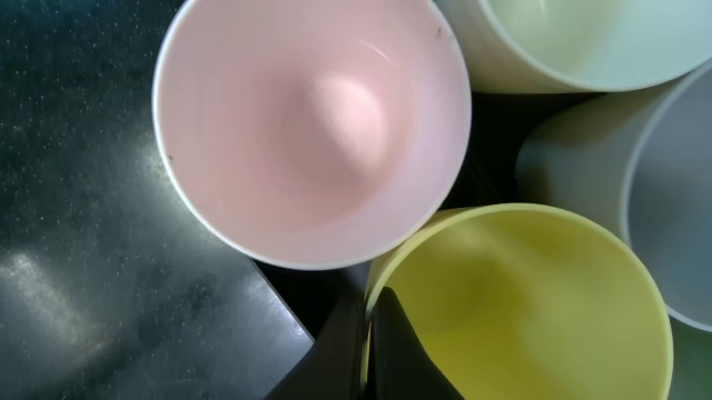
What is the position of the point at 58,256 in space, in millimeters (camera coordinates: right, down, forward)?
(-141, 27, 174)

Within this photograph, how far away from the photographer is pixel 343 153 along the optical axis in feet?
0.498

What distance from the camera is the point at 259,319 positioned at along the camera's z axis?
0.603 feet

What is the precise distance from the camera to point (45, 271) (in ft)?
0.575

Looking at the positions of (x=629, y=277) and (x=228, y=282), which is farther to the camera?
(x=228, y=282)

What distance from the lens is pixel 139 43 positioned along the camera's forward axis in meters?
0.163

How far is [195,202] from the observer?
87 mm

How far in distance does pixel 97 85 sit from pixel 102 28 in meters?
0.025

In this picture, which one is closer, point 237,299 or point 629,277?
point 629,277

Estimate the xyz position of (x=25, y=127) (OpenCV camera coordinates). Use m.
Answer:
(-0.150, -0.034, 0.166)

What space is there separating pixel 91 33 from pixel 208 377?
0.175m

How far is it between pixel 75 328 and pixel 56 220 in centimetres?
5.5

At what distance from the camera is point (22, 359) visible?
18.0 cm

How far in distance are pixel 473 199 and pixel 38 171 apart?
0.207 m

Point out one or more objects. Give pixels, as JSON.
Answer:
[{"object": "pink cup", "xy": [310, 122]}, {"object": "yellow cup", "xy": [534, 300]}]

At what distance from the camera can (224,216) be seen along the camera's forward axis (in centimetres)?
9.2

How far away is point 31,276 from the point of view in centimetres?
17.5
